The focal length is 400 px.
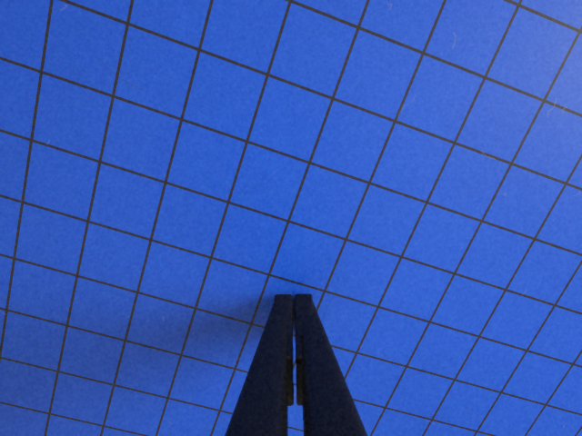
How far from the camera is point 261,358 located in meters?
0.112

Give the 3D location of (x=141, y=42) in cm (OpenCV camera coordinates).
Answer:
(-4.7, -5.5, 12.4)

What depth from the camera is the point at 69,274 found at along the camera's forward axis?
148 mm

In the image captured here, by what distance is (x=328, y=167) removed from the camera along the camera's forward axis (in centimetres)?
13.9

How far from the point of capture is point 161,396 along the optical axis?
167 mm

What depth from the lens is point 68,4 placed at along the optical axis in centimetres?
12.0

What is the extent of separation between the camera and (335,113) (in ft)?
0.436

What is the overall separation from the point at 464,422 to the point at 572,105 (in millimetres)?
137

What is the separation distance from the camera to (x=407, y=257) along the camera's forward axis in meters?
0.151

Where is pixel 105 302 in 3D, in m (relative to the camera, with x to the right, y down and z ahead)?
(-0.071, 0.032, 0.152)

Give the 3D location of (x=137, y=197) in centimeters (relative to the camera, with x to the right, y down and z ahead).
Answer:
(-5.4, -0.7, 14.0)

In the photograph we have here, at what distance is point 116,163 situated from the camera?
13.6 centimetres

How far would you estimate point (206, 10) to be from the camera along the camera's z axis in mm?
122
